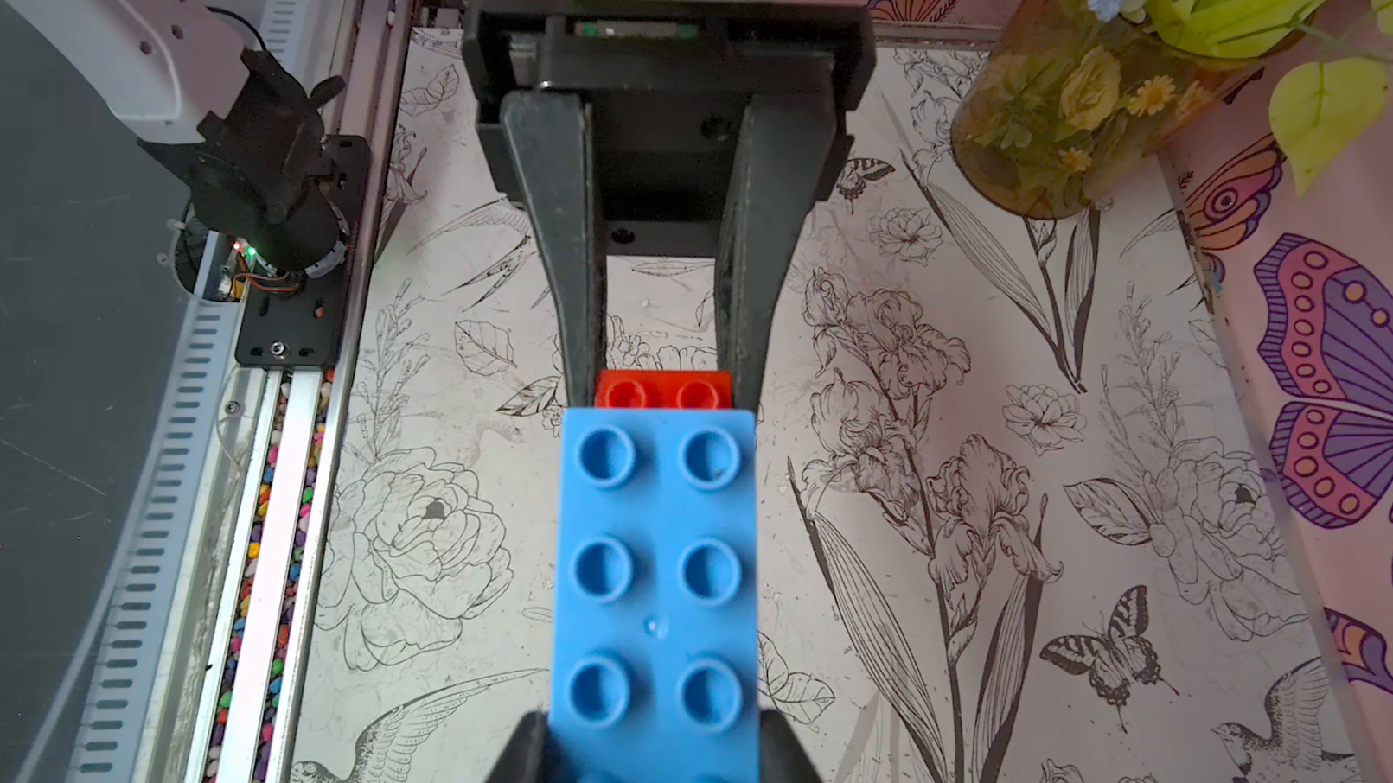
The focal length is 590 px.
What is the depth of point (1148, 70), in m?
0.389
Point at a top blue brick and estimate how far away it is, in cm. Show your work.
Pixel: (656, 552)
Edge pixels: (554, 640), (757, 640)
Apparent size = 757 − 554 = 203 px
True size ≈ 3.0 cm
Depth = focal length × true size ÷ apparent size = 590 × 3.0 ÷ 203 = 8.7 cm
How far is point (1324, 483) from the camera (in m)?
0.442
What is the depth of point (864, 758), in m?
0.380
